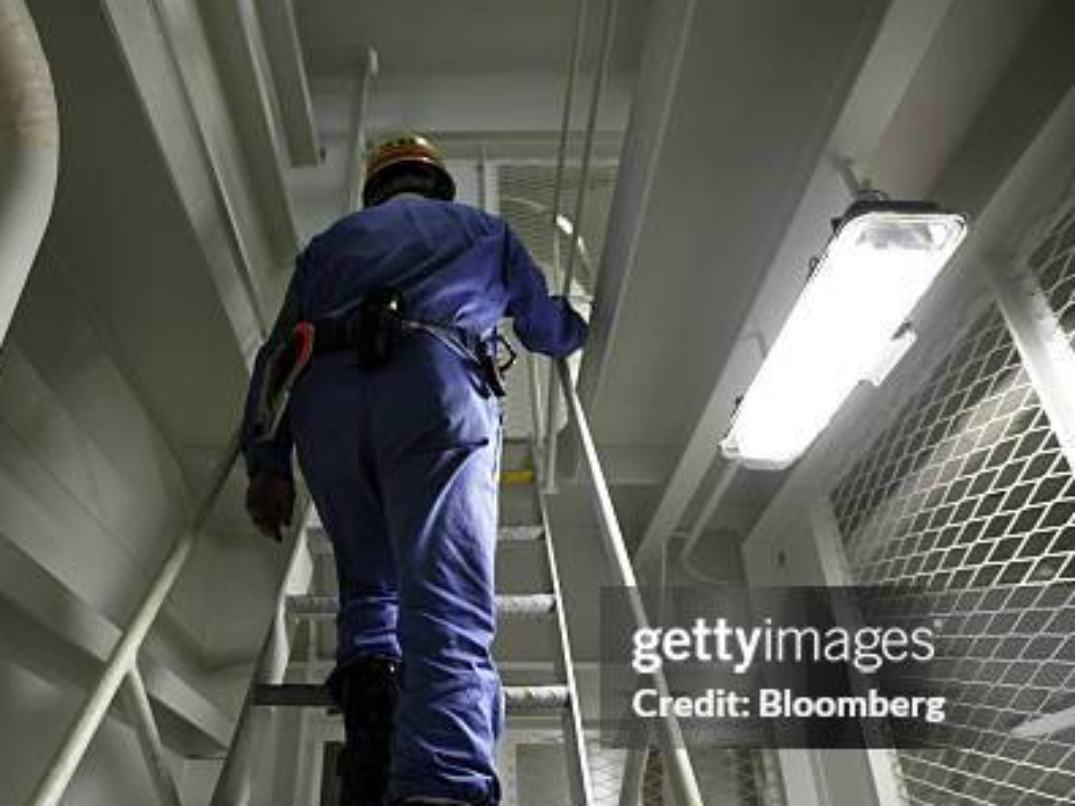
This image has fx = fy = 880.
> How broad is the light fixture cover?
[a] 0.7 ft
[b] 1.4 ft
[a]
